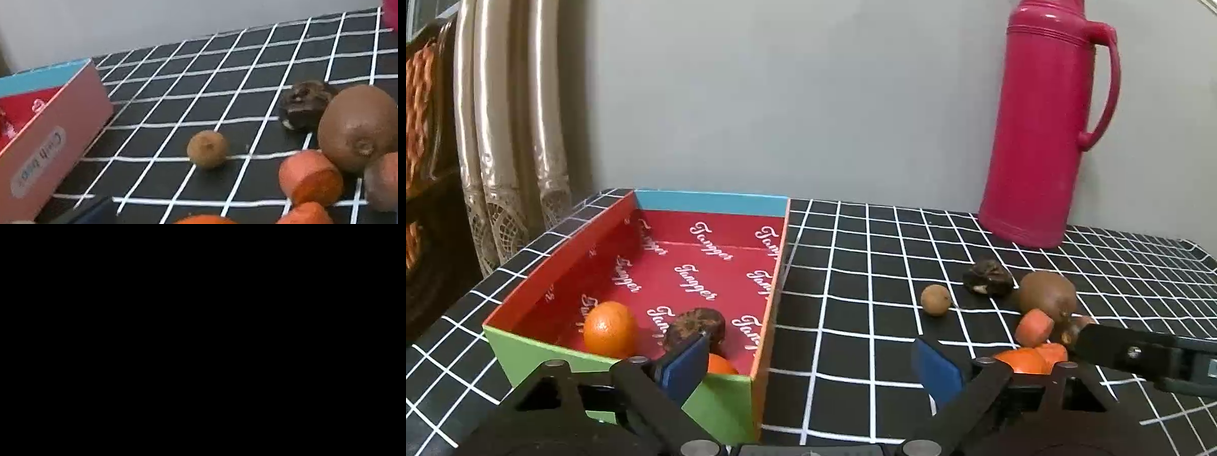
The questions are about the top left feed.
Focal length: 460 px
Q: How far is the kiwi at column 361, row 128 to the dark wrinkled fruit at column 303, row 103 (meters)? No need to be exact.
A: roughly 0.07 meters
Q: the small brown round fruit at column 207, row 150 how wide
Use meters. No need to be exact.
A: roughly 0.03 meters
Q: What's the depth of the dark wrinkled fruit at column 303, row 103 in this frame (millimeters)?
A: roughly 306 millimeters
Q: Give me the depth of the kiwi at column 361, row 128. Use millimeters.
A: roughly 241 millimeters
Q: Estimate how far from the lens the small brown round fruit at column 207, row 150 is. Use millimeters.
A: roughly 301 millimeters
